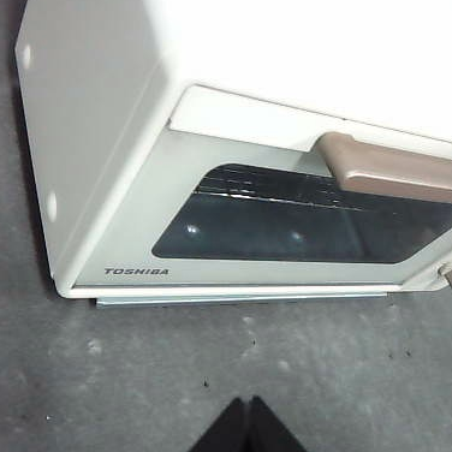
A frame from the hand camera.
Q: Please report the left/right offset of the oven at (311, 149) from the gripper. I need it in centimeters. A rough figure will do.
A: right 3cm
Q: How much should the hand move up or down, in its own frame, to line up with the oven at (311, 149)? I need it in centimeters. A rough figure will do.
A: up 4cm
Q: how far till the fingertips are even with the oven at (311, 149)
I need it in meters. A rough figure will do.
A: ~0.16m
